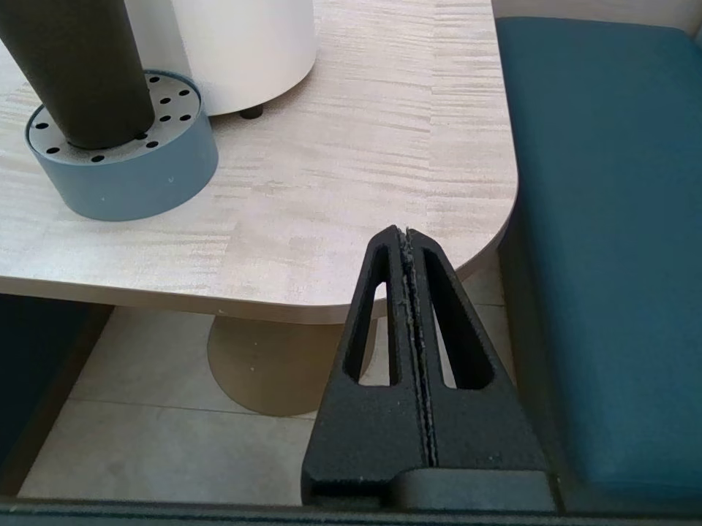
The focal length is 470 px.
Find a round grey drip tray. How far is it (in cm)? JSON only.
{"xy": [127, 181], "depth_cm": 31.3}
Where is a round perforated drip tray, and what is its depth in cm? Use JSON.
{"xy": [176, 101], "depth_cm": 34.8}
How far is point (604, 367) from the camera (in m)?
0.581
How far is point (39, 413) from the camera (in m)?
0.962
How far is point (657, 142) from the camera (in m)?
0.874
